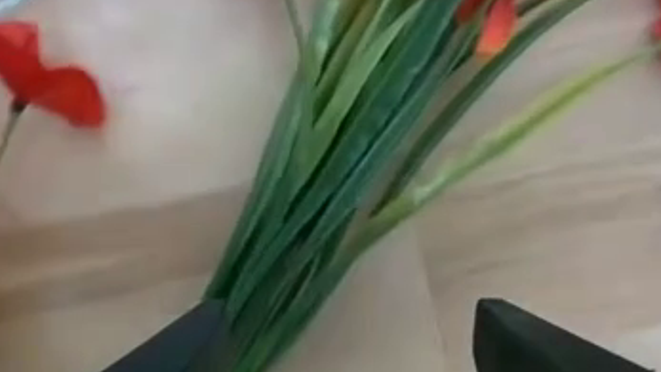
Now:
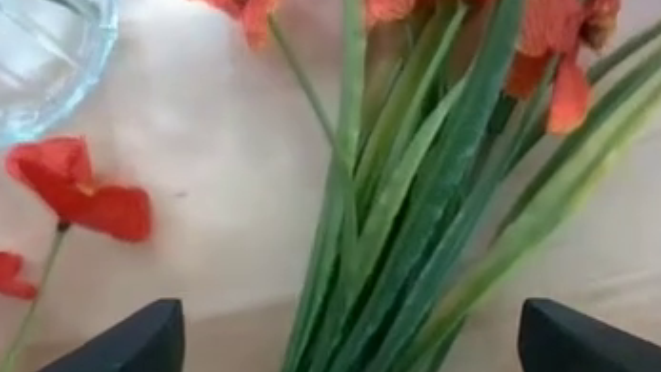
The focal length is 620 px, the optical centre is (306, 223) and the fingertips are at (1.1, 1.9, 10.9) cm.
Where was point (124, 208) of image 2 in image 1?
[80, 95]
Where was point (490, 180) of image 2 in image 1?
[426, 92]
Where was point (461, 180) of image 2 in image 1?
[406, 92]
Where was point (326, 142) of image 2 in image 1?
[296, 47]
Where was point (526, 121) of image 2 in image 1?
[462, 43]
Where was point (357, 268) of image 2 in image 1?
[304, 161]
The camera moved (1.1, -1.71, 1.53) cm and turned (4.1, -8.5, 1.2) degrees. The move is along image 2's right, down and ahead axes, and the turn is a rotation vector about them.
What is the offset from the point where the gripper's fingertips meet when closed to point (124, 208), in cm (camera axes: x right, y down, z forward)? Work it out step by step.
Same point in image 1: (80, 95)
Lens distortion: small
Without the rotation = (80, 95) rotated by (-4.1, 8.5, -1.2) degrees = (180, 149)
Parallax in y = 149 - 208 = -59 px
Pixels from centre = 149 - 223 = -74 px
Depth = (focal length * move down - pixels from centre * move ahead) / parallax = (620 * (-1.71) - (-74) * 1.53) / (-59) = (-1060.2 - (-113.22)) / (-59) = -946.98 / (-59) = 16.1 cm
Right of the camera = (x - centre x) * depth / focal length = (124 - 306) * 16.1 / 620 = -4.7 cm
Down from the camera = (y - centre y) * depth / focal length = (208 - 223) * 16.1 / 620 = -0.4 cm
From the fingertips = (right, down, depth) - fingertips = (-4.7, -0.4, 16.1) - (1.1, 1.9, 10.9) = (-5.8, -2.3, 5.2) cm
Between the fingers? no
